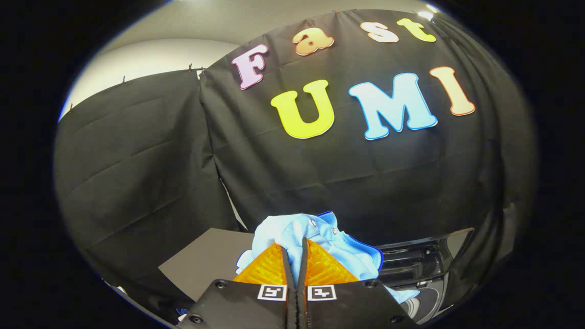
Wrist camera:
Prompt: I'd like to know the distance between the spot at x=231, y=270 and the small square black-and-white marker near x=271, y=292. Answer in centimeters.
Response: 31.4 cm

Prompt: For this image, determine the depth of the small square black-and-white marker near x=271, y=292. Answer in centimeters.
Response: 5.5 cm

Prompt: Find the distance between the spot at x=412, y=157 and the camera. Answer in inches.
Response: 24.6 in

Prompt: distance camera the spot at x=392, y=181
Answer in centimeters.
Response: 69.4 cm

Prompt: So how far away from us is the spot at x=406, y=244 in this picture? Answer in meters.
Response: 0.231 m

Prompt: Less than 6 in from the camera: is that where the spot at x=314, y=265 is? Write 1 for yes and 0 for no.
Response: 1

